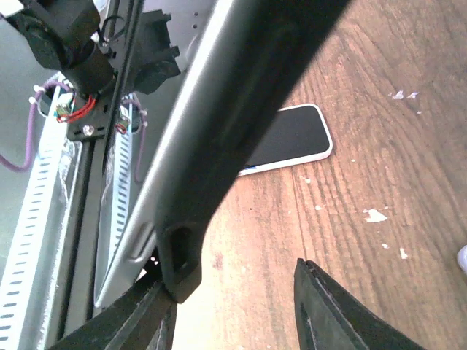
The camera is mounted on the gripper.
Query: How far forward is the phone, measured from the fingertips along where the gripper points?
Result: 24.9 centimeters.
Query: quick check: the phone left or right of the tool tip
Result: Right.
